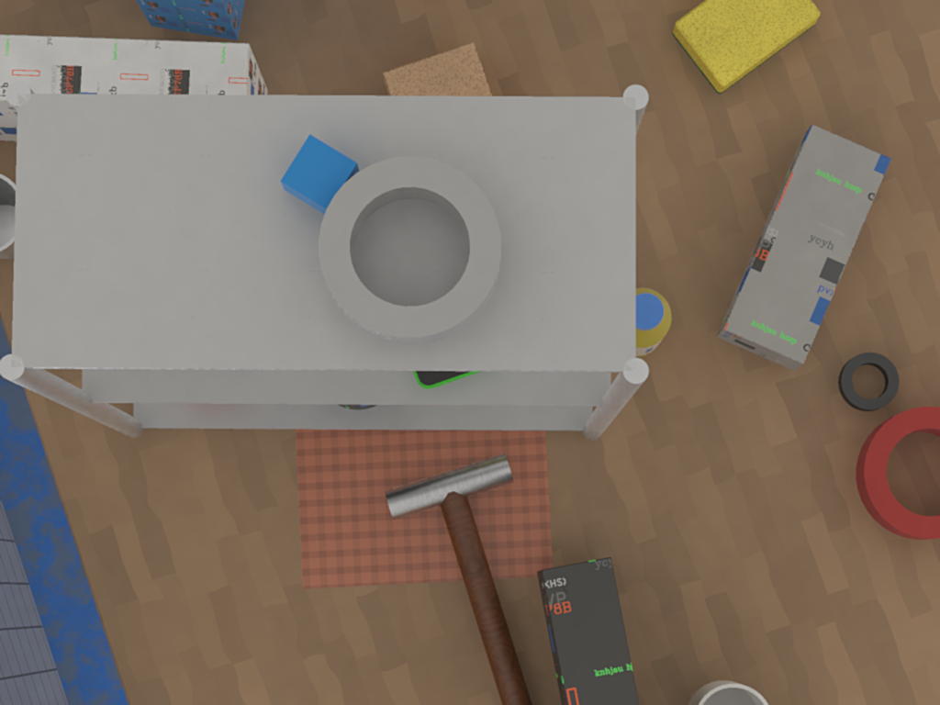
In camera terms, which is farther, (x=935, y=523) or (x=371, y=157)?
(x=935, y=523)

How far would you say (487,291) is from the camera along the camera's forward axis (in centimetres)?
158.4

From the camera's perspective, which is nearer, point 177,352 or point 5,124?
point 177,352

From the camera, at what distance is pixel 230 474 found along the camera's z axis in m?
2.218

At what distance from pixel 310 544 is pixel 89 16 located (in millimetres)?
513

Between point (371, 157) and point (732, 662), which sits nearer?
point (371, 157)

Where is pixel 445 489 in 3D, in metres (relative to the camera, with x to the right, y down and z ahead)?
(-0.021, 0.119, 2.189)

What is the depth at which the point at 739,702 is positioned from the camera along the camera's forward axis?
2.194 metres

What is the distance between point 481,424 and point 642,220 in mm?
231

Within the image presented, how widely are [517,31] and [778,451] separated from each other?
44.0 cm

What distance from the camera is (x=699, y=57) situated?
2.215m

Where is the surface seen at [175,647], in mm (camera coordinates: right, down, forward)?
(-257, 258, 2203)

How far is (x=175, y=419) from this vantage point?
2213 millimetres

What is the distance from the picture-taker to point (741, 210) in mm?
2240

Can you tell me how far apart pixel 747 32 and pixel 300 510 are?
22.64 inches

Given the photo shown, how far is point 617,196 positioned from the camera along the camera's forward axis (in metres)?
1.638

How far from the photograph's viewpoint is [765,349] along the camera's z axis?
2174mm
